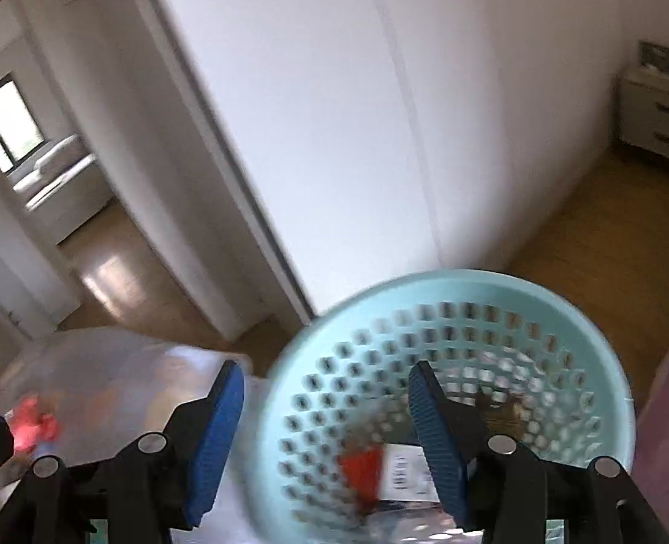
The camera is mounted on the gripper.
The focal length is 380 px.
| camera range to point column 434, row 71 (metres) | 0.664 |
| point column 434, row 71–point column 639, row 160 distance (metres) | 1.463 |
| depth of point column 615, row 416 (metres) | 0.179 |
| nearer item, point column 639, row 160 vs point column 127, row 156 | point column 127, row 156 |
